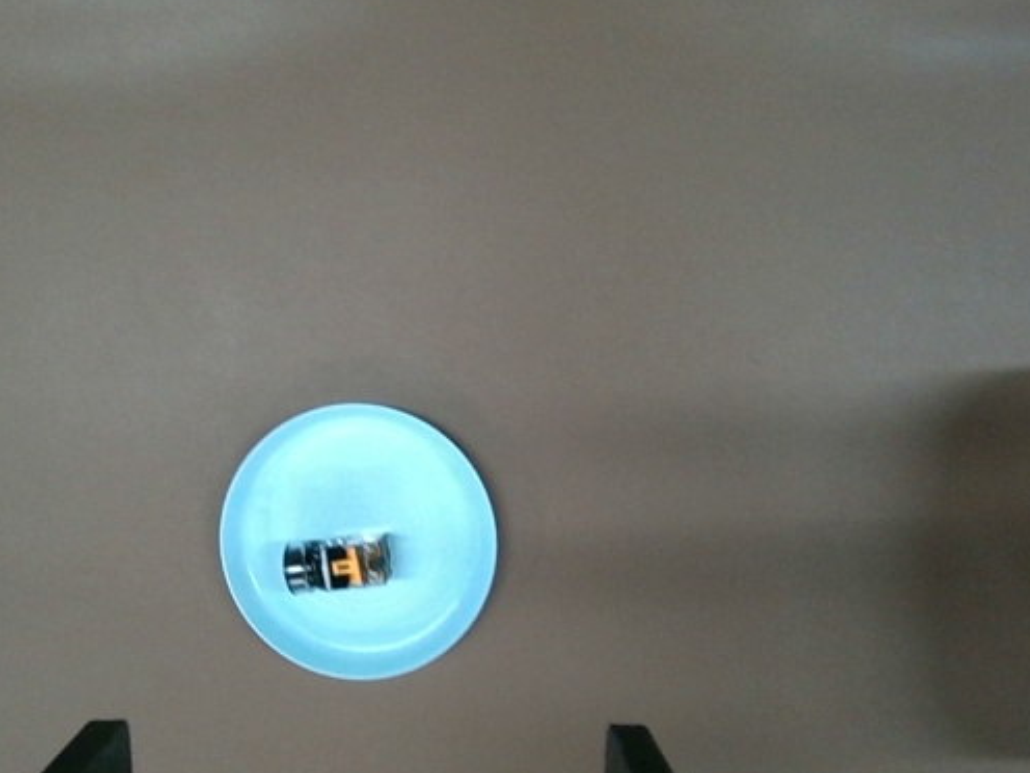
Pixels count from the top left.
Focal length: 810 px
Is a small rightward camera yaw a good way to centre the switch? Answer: No.
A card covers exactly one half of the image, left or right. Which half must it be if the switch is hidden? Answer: Left.
